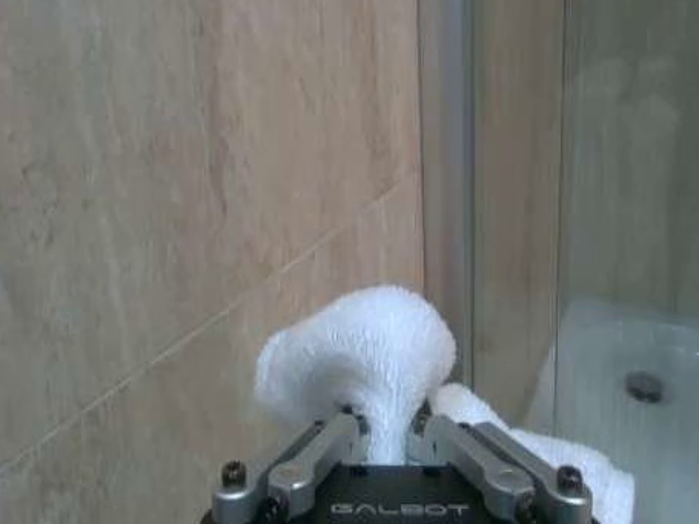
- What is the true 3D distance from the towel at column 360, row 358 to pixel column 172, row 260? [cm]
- Close to 12 centimetres.
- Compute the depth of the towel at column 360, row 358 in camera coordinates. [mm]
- 171 millimetres from the camera.
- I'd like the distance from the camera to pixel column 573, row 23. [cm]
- Close to 39 centimetres.
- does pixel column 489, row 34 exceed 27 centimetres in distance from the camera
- Yep
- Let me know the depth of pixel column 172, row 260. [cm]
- Estimated at 25 centimetres.
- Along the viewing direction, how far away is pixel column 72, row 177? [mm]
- It's 204 millimetres away.
